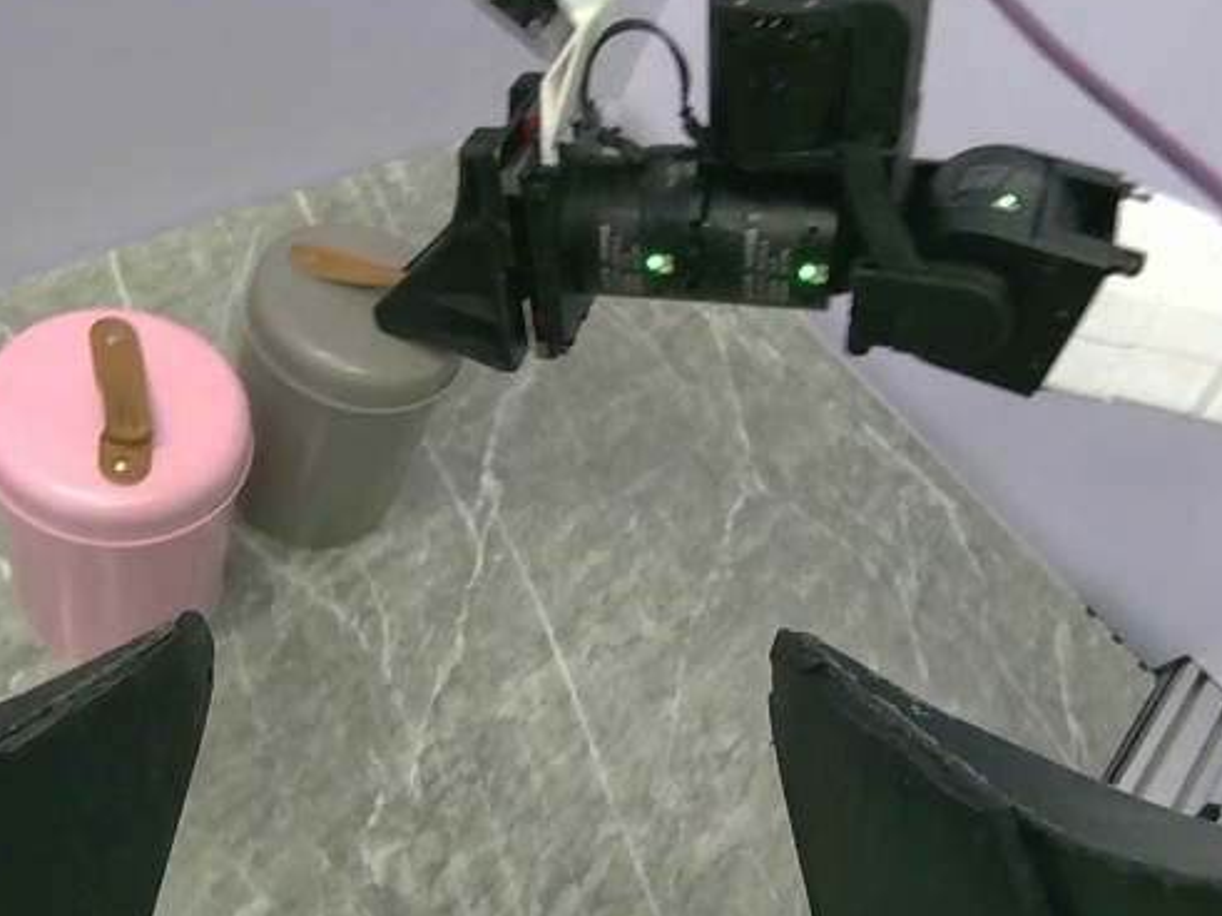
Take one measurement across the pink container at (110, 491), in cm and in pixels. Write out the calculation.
Physical span ≈ 10.3 cm
Opposite edges: (1, 510), (253, 432)
Span in pixels = √((253 - 1)² + (510 - 432)²) = 264 px
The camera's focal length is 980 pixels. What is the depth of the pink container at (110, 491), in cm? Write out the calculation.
Distance from the camera = focal length · physical span / span in pixels = 980 · 10.3 / 264 = 38.2 cm
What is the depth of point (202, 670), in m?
0.148
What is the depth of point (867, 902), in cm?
10.6
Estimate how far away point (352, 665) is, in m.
0.550
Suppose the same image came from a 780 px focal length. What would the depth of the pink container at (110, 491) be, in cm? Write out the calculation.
Distance from the camera = focal length · physical span / span in pixels = 780 · 10.3 / 264 = 30.4 cm
